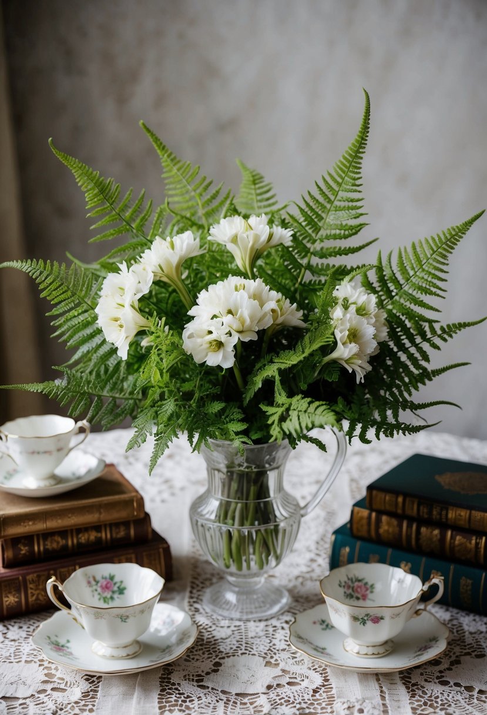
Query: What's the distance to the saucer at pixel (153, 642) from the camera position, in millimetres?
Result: 955 mm
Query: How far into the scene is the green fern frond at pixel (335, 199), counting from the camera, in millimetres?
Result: 1009 mm
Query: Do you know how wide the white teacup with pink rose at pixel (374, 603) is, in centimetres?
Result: 8.2 cm
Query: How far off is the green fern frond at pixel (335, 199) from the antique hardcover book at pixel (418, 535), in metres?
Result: 0.334 m
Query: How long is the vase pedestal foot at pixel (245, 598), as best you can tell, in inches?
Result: 3.3 in
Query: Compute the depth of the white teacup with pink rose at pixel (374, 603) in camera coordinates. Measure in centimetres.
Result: 97.4 cm
